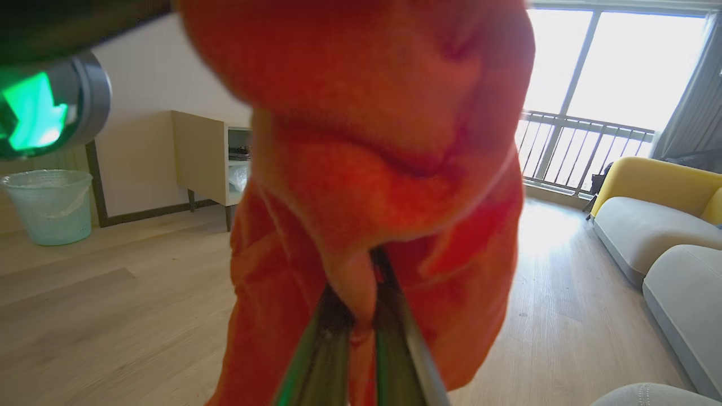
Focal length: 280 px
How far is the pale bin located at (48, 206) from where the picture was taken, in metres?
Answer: 0.953 m
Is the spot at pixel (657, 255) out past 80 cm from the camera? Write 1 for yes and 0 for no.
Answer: 1
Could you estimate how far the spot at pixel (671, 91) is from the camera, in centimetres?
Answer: 238.9 cm
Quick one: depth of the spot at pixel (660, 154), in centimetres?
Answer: 243.4 cm
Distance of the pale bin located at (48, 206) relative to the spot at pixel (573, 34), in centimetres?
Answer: 408.7 cm
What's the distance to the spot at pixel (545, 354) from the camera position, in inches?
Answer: 33.9 in
